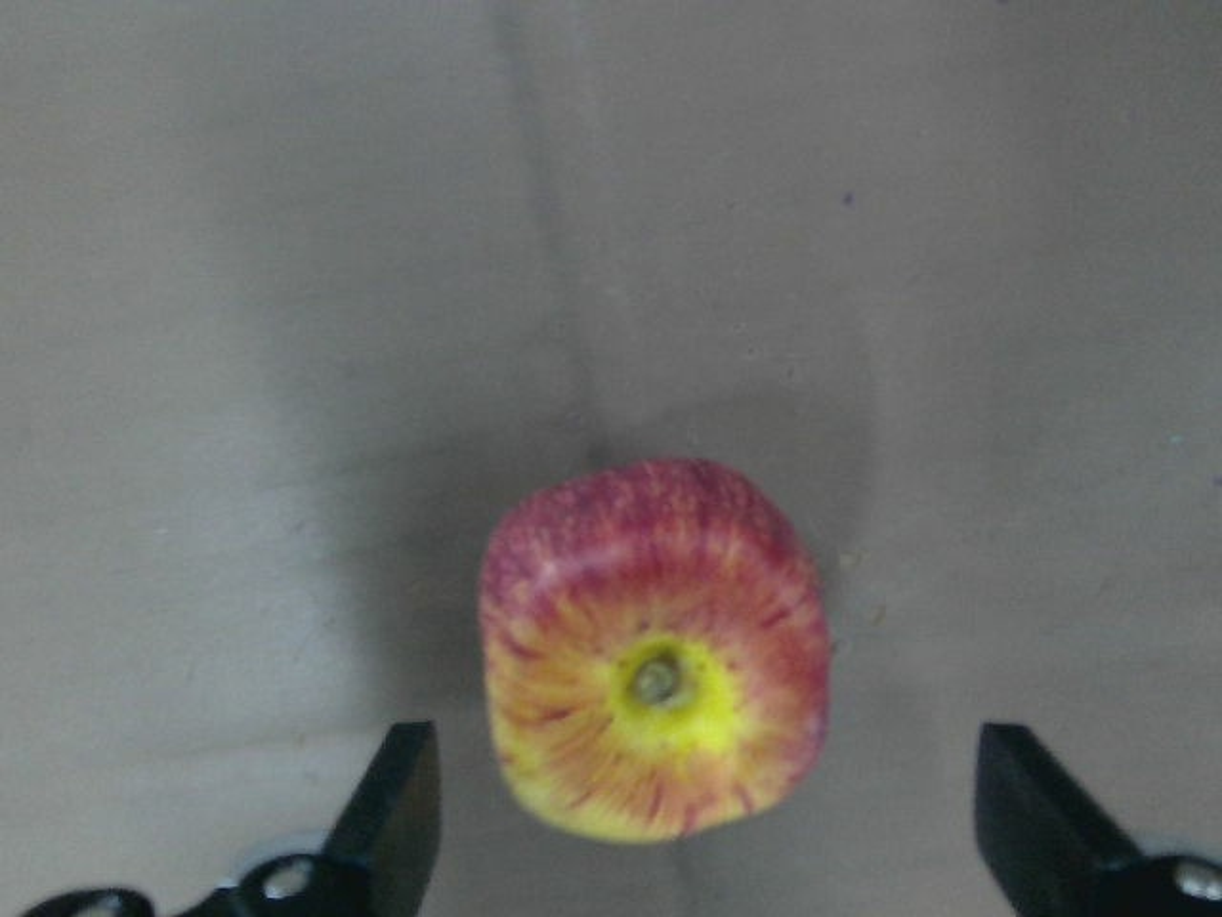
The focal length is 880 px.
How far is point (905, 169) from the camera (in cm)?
21.1
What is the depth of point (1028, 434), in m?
0.219
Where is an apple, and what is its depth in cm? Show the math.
Pixel: (655, 629)
Opposite edges: (624, 468), (685, 834)
Apparent size = sqrt((685 - 624)**2 + (834 - 468)**2) = 371 px
Actual size ~ 7.2 cm
Distance = focal length * actual size / apparent size = 880 * 7.2 / 371 = 17.1 cm
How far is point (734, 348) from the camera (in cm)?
22.0
